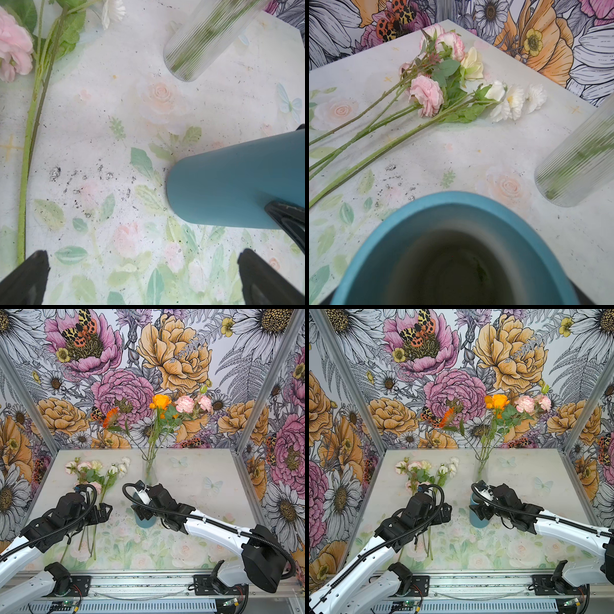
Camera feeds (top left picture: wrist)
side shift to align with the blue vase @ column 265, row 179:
0.11 m to the right
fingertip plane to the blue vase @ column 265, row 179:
0.08 m
